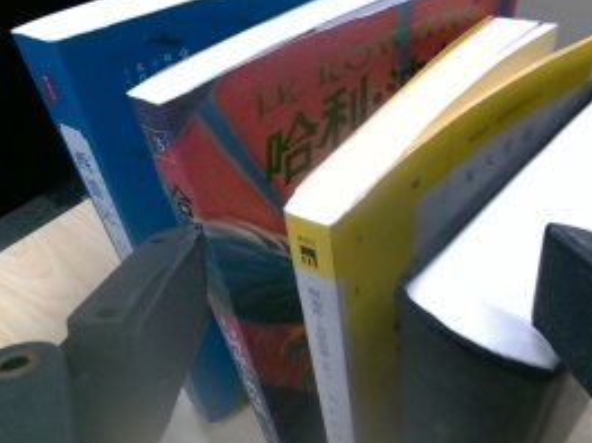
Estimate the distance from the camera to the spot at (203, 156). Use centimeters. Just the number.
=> 14.6
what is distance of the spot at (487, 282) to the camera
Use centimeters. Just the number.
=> 12.1
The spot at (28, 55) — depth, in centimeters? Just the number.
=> 18.4
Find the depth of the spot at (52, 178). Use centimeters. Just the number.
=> 140.9
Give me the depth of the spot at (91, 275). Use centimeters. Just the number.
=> 43.6
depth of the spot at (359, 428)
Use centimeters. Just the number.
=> 19.9
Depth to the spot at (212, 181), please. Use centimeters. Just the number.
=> 15.1
